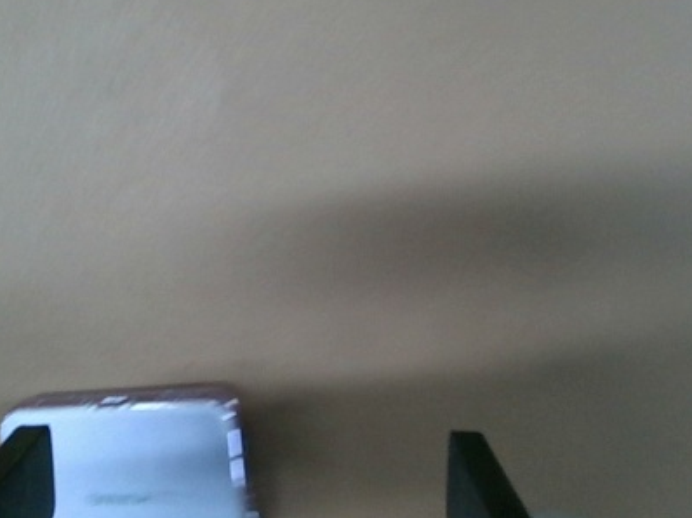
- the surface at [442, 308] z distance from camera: 21 cm
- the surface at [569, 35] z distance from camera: 20 cm
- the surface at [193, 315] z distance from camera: 21 cm
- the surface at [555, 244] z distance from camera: 21 cm
